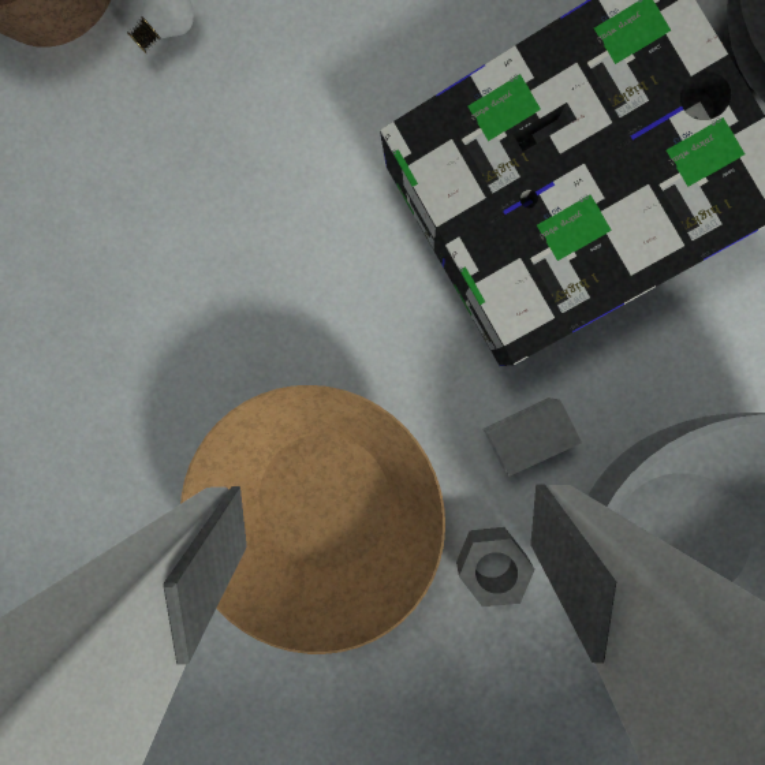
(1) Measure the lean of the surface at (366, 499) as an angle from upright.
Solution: 90 degrees
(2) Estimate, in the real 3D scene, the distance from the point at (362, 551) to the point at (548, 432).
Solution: 13.7 cm
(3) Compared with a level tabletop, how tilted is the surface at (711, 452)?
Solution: 42 degrees
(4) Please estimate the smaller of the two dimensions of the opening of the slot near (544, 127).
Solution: 1.1 cm
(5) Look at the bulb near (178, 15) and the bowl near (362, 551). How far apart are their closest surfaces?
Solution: 23.6 cm
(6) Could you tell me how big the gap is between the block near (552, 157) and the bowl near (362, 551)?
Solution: 6.6 cm
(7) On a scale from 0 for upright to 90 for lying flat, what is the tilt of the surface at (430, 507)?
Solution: 38 degrees
